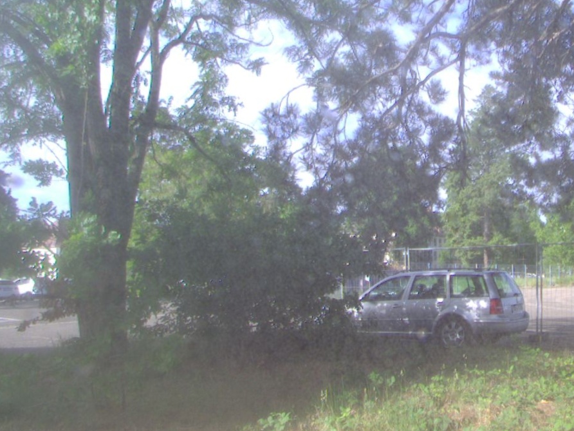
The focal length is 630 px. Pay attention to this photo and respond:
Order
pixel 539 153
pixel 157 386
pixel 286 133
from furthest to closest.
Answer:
pixel 539 153 > pixel 286 133 > pixel 157 386

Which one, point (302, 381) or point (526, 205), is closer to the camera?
point (302, 381)

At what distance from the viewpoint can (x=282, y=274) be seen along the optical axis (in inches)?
325

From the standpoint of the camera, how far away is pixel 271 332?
9583mm

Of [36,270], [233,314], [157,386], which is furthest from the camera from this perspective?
[233,314]

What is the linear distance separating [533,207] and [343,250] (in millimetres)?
6317

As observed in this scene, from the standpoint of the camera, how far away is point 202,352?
9946 millimetres

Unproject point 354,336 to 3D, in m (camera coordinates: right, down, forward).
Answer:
(1.05, 1.81, 9.75)

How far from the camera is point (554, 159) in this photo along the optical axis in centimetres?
1330

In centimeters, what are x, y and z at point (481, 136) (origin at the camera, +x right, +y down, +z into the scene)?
(345, -136, 1097)

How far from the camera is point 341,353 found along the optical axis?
9.05 meters

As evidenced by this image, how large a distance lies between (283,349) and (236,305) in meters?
1.29

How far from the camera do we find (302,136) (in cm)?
832

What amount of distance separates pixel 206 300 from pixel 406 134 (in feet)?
11.6

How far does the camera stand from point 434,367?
870 centimetres

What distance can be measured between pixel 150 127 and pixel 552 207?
24.2ft

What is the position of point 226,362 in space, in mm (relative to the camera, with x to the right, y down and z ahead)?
(-876, 2089, 9496)

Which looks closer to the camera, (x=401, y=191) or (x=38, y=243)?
(x=38, y=243)

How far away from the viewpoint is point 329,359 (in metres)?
8.93

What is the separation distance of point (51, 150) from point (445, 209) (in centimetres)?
595

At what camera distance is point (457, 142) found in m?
9.02

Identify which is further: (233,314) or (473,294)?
(473,294)

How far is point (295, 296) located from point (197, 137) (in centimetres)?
380
